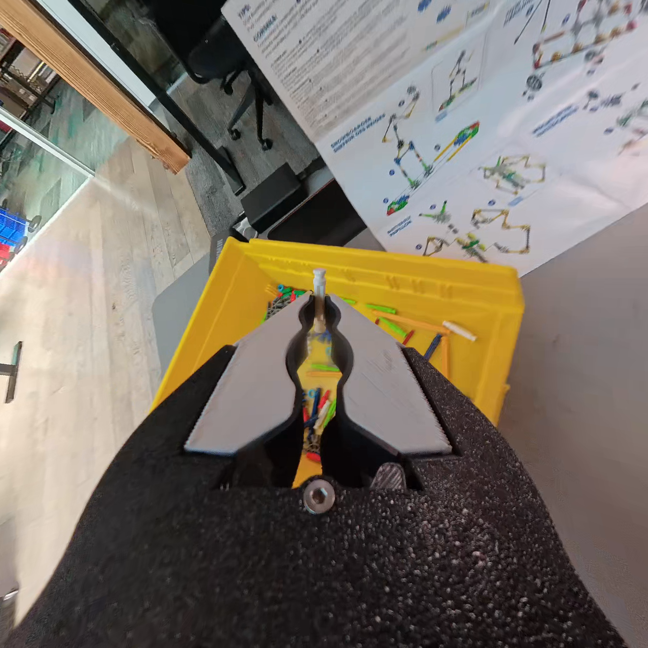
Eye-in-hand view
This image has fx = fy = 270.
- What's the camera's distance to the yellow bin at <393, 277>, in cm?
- 24.0 cm, roughly.
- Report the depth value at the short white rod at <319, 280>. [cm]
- Its depth is about 13.4 cm.
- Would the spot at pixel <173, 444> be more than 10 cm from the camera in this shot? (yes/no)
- no
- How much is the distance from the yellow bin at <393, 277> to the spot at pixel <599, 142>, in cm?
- It comes to 25.9 cm.
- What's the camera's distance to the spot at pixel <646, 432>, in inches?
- Maybe 7.8 in.
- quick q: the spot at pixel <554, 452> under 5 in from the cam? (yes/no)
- no
